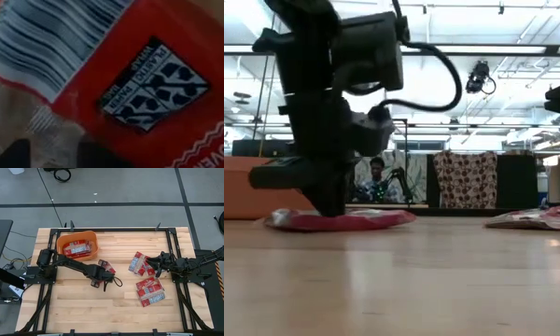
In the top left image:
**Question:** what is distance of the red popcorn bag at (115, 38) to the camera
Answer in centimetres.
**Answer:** 7.8

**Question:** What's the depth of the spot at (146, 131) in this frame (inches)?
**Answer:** 3.3

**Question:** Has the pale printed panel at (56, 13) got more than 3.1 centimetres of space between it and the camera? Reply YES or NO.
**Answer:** YES.

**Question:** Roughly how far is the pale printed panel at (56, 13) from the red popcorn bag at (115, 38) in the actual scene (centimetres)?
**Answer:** 1.4

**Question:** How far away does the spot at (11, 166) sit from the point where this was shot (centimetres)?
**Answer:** 8.0

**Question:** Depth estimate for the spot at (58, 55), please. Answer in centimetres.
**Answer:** 8.1

